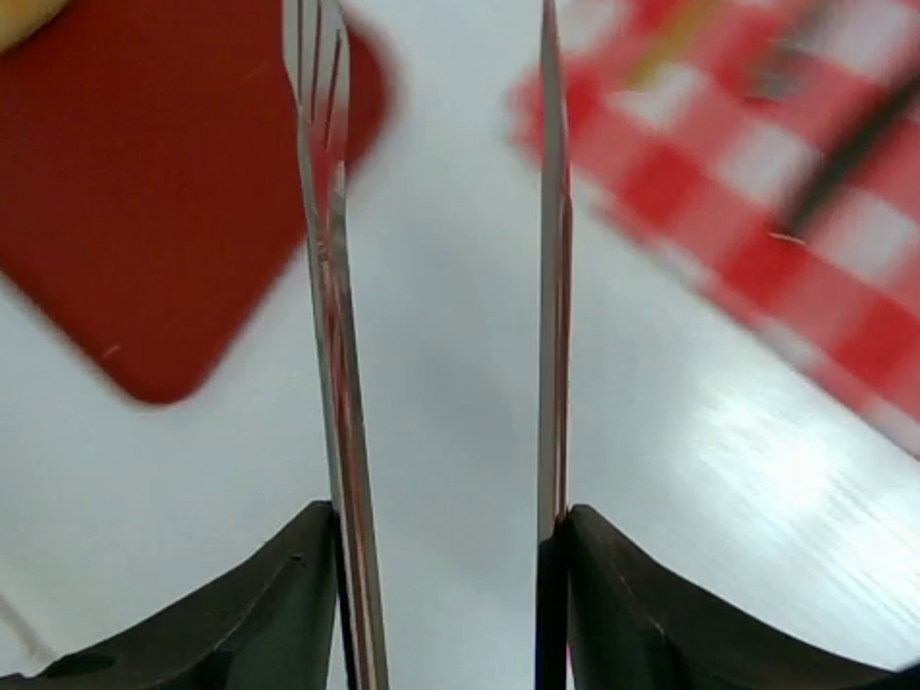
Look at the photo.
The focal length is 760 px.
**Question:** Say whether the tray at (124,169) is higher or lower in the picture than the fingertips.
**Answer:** higher

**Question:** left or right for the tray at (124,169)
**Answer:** left

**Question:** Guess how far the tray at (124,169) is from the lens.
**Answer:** 15.6in

